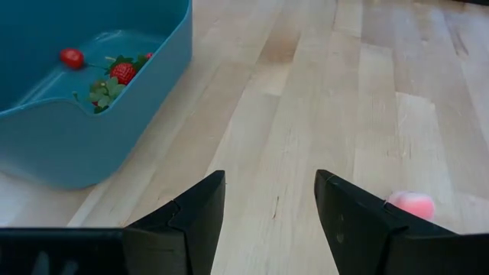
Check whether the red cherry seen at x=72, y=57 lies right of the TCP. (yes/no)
no
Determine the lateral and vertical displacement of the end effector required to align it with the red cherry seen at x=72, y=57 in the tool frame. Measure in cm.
To line the gripper up with the red cherry seen at x=72, y=57 in its own frame, it should move 23.3 cm to the left and 4.8 cm up.
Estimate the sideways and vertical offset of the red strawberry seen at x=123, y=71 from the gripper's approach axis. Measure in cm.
Move 15.2 cm to the left and 3.3 cm up.
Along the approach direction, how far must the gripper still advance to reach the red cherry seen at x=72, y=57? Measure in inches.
Something like 9.1 in.
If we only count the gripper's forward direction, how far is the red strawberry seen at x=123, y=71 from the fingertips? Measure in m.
About 0.195 m along the axis.
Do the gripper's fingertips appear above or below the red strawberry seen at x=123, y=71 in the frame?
In the frame, the gripper's fingertips are below the red strawberry seen at x=123, y=71.
